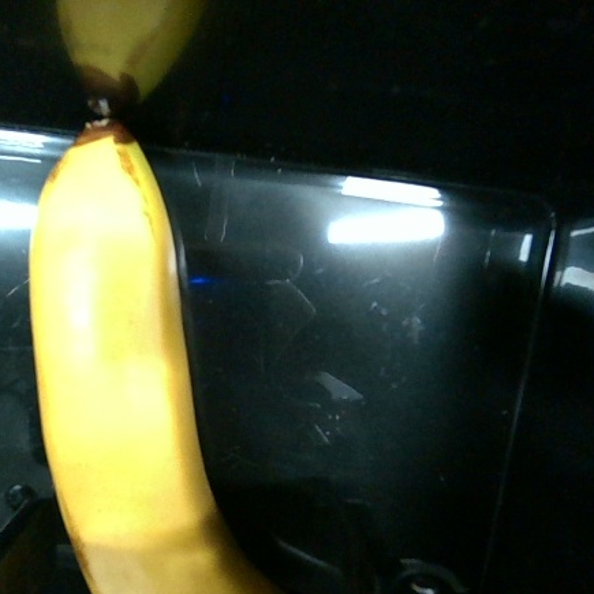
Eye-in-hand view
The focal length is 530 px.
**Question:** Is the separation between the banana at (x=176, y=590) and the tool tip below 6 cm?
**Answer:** Yes.

